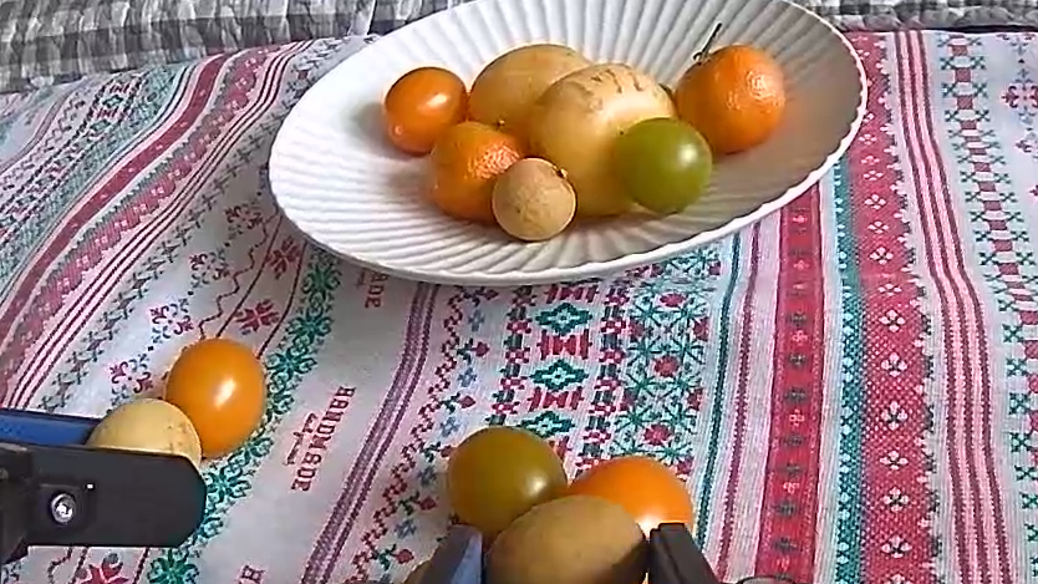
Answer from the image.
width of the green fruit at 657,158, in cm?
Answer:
Around 3.1cm.
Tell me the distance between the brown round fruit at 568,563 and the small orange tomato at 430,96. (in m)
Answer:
Around 0.241m.
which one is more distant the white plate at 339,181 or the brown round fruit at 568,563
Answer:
The white plate.
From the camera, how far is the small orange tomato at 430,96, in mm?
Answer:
Around 337mm.
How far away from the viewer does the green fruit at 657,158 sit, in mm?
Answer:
Around 282mm.
